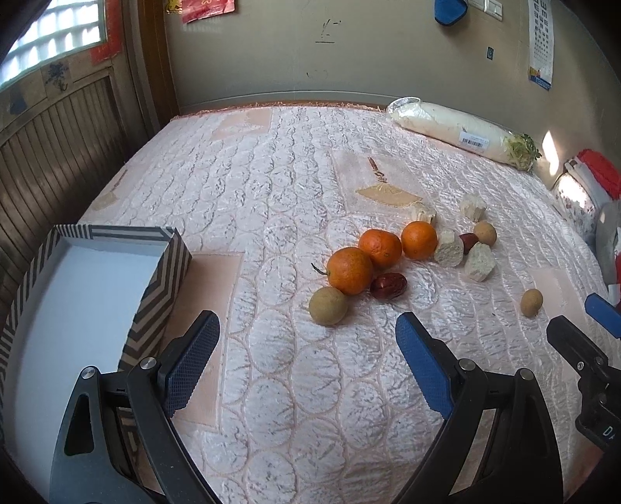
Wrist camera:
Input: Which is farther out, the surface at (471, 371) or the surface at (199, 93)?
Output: When the surface at (471, 371) and the surface at (199, 93) are compared by camera distance, the farther is the surface at (199, 93).
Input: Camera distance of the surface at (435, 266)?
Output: The surface at (435, 266) has a depth from the camera of 187 mm.
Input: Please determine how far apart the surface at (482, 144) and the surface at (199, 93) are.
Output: Straight-line distance, the surface at (482, 144) to the surface at (199, 93): 767 mm.
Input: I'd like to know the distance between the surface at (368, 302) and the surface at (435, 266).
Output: distance from the surface at (368, 302) to the surface at (435, 266) is roughly 74 mm
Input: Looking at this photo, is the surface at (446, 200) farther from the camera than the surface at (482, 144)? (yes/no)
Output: No.
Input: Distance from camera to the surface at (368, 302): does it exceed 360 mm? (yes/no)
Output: No.
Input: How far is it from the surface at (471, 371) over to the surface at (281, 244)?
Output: The segment joining the surface at (471, 371) and the surface at (281, 244) has a length of 166 mm.
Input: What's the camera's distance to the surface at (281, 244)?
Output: The scene depth at the surface at (281, 244) is 199 mm.
